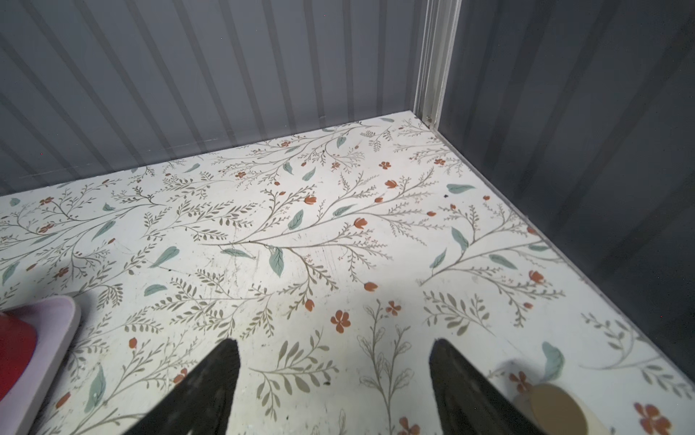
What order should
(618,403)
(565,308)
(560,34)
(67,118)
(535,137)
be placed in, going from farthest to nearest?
(67,118)
(535,137)
(560,34)
(565,308)
(618,403)

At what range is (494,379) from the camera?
167 millimetres

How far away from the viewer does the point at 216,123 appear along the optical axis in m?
0.43

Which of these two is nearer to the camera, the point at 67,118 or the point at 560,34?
the point at 560,34

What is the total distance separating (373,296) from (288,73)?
35.3 centimetres

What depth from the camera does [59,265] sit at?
279mm

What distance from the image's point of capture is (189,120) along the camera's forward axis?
41.6cm

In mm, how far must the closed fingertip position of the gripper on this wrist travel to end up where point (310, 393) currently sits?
107

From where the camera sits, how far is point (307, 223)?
28.4 centimetres

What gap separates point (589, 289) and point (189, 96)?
0.54 metres

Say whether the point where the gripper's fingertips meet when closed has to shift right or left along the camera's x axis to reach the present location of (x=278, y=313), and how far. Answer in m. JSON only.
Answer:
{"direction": "left", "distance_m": 0.049}

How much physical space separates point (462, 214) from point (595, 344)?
13.6cm

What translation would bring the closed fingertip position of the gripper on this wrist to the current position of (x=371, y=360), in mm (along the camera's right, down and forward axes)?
(28, 54, 89)

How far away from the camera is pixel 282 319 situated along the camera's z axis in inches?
8.33

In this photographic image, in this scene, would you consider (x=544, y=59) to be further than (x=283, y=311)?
Yes

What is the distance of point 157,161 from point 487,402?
1.808 ft

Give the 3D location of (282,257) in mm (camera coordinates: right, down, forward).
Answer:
(-54, 45, 255)

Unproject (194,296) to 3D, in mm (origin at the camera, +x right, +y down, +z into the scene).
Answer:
(-135, 76, 235)

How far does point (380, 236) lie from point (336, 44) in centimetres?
30.3

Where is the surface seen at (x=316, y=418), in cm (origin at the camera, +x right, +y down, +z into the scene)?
(-1.2, 13.0, 16.3)

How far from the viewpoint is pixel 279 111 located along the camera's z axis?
0.43m

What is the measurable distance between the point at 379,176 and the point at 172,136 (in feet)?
1.20

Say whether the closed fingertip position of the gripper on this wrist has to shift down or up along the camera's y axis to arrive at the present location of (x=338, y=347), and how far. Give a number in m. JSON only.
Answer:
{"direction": "down", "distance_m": 0.049}

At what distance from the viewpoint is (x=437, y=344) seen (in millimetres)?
94

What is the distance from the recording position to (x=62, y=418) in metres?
0.18

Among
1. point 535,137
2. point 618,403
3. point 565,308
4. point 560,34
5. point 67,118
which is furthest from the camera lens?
point 67,118

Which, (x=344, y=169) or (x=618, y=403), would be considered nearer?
(x=618, y=403)
